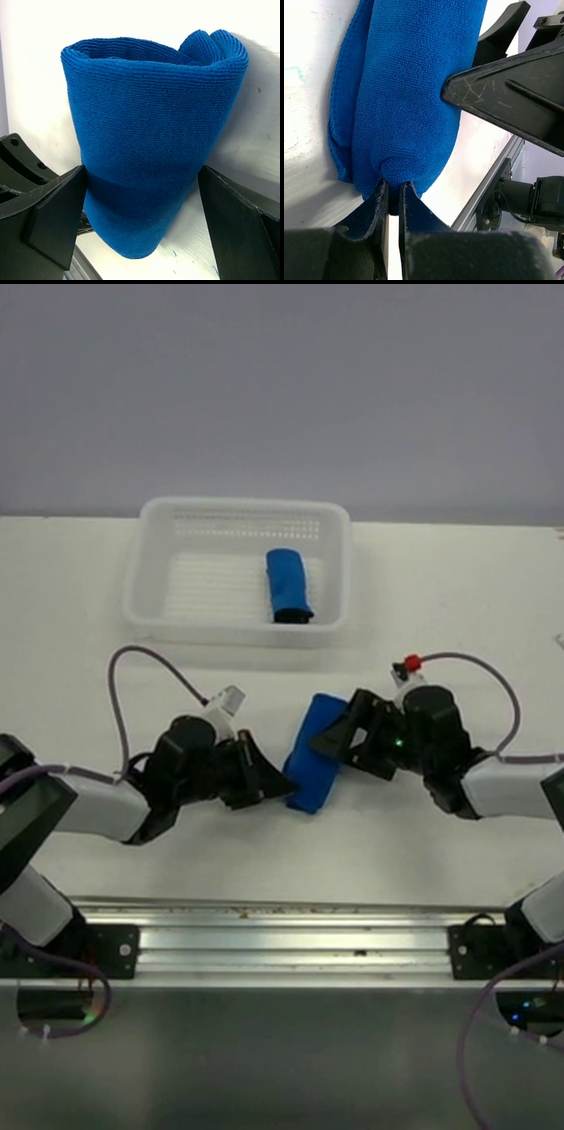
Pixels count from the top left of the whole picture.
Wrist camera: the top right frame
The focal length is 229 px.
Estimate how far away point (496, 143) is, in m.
0.44
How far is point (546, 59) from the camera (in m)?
0.12
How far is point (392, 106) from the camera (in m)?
0.13
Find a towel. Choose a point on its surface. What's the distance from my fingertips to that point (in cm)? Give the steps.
Where the fingertips would meet: pixel (395, 180), depth ≈ 14.8 cm
Towel: pixel (406, 87), depth ≈ 12.8 cm
Ahead = object depth − fingertip depth = 12.8 − 14.8 = -2.0 cm
Right of the fingertips ≈ 0.7 cm
Down from the fingertips ≈ -5.5 cm
Straight-line distance = √(ahead² + right² + down²) = √((-2.0)² + 0.7² + (-5.5)²) = 5.9 cm
